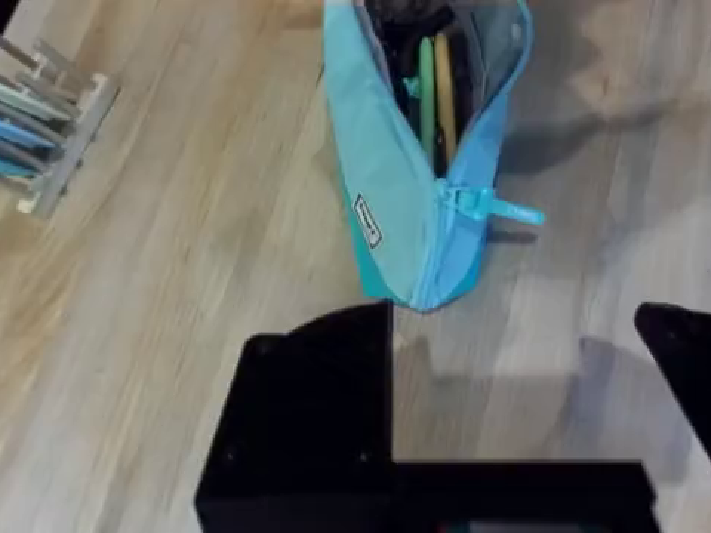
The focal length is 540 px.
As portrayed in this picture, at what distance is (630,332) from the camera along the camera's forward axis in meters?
0.32

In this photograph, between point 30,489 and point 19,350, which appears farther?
point 19,350

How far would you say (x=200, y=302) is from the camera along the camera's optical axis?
15.72 inches

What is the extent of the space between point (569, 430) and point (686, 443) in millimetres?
65

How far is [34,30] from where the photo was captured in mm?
515

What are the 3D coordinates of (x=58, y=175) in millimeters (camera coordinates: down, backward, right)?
(-73, -451, -237)

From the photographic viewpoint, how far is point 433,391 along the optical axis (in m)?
0.34

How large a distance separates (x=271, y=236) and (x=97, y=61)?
241 millimetres

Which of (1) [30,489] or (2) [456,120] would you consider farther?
(1) [30,489]

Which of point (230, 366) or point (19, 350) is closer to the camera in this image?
point (230, 366)

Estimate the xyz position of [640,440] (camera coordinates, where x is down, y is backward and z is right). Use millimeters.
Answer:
(103, -305, 168)

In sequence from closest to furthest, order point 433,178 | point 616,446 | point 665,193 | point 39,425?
1. point 433,178
2. point 616,446
3. point 665,193
4. point 39,425

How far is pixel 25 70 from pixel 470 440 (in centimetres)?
49.0

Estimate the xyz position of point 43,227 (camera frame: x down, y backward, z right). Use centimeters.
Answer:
(-3.1, -45.2, -24.9)

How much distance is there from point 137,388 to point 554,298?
0.29 meters

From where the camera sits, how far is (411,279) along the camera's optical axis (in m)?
0.31

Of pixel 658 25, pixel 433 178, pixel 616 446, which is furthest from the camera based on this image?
pixel 658 25

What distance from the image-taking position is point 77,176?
45.7 cm

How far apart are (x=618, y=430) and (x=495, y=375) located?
78mm

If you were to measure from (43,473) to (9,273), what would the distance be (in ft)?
0.52

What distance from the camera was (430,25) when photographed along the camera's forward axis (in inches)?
15.10

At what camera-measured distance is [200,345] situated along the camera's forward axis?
39.0 cm

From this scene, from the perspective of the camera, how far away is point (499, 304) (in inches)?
13.68
